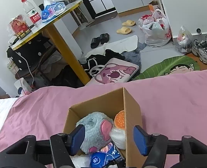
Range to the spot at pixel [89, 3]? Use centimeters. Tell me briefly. Approximately 271 centimetres.
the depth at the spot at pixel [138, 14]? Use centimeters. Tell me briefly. Its depth is about 206 centimetres.
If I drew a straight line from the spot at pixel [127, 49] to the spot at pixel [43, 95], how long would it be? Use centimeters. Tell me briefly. Looks like 106 centimetres.
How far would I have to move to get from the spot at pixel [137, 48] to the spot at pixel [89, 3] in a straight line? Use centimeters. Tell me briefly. Looks like 200 centimetres.
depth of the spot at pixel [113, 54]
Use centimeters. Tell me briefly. Roughly 133 centimetres.
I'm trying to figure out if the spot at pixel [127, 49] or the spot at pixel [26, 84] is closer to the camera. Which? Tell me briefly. That would be the spot at pixel [26, 84].
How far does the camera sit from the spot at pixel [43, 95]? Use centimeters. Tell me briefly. That's 61 centimetres.
